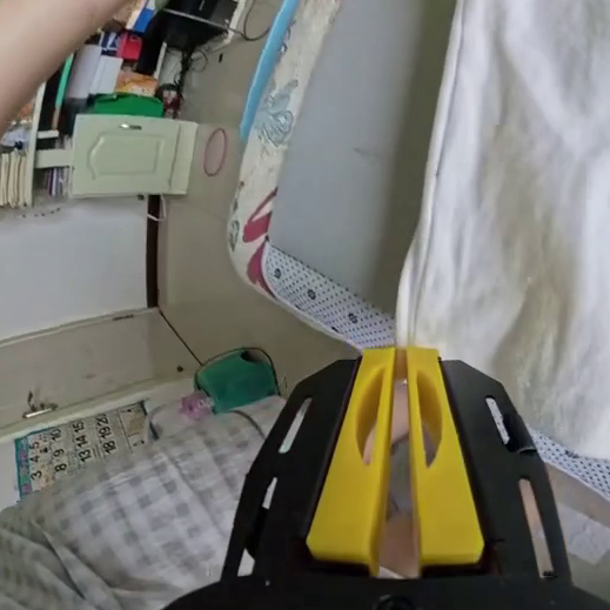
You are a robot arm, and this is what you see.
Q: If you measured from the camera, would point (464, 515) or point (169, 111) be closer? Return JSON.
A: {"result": "point (464, 515)"}
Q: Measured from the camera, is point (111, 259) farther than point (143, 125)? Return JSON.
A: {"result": true}
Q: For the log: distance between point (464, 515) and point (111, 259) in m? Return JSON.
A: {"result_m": 2.75}
